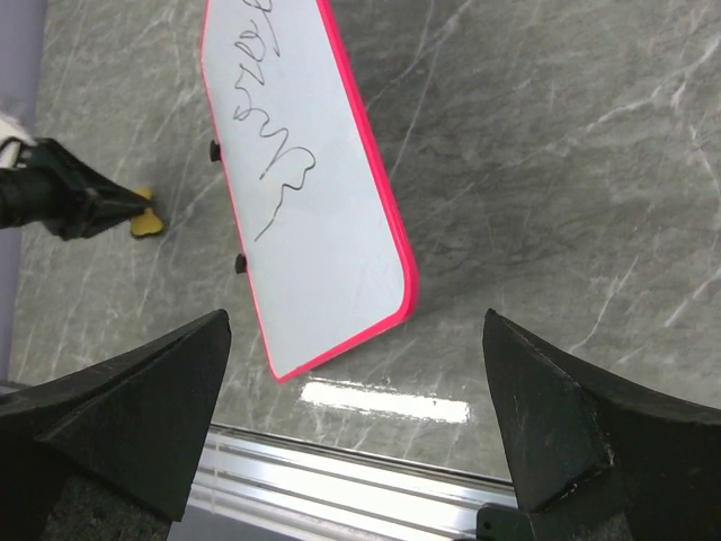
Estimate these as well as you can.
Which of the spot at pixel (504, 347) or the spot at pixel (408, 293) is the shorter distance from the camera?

spot at pixel (504, 347)

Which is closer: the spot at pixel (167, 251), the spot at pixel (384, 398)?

spot at pixel (384, 398)

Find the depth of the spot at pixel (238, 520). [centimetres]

49.4

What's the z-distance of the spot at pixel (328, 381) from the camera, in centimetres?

46.4

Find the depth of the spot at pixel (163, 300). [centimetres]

58.0

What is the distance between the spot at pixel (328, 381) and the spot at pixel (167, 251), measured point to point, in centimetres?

29.2

